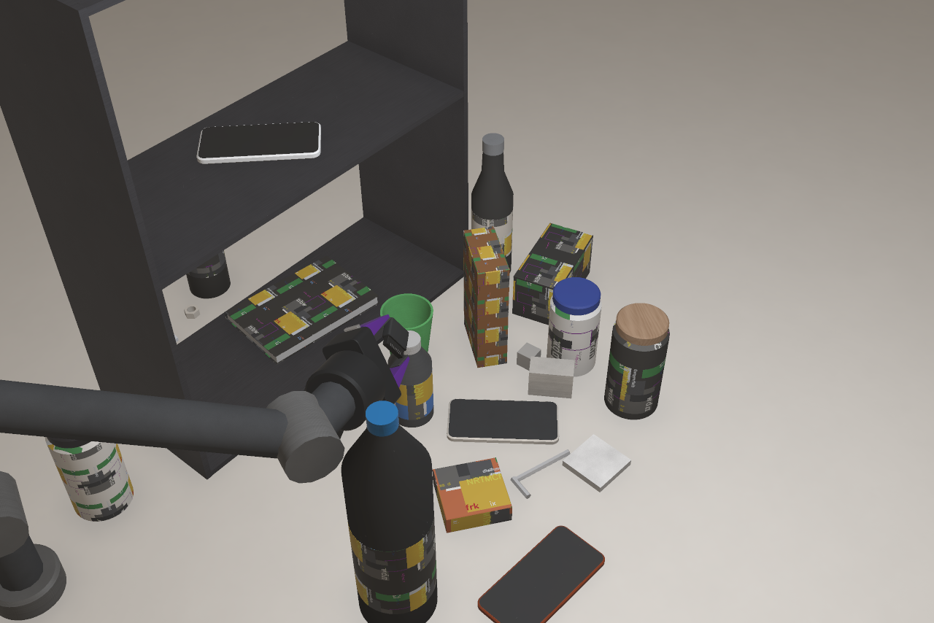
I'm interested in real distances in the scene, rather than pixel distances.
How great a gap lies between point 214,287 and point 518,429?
1.664 ft

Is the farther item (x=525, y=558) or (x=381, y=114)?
(x=381, y=114)

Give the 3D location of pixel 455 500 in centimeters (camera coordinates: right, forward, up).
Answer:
(-1.3, 124.8, -22.3)

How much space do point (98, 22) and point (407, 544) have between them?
156.2 centimetres

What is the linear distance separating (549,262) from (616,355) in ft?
0.761

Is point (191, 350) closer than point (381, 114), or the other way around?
point (381, 114)

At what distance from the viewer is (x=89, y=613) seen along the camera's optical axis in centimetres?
117.1

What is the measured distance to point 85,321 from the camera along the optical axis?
1.285m

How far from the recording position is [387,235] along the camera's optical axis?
5.392 feet

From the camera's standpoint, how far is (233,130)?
129.0 centimetres

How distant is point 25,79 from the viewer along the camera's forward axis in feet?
3.358

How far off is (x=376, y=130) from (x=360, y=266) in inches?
12.97

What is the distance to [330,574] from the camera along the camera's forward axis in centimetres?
120.6

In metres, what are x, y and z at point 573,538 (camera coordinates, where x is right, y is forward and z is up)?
(0.124, 1.230, -0.264)

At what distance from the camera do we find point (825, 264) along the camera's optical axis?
5.253ft

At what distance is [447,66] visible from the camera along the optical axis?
136.5 cm

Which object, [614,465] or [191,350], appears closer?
[614,465]
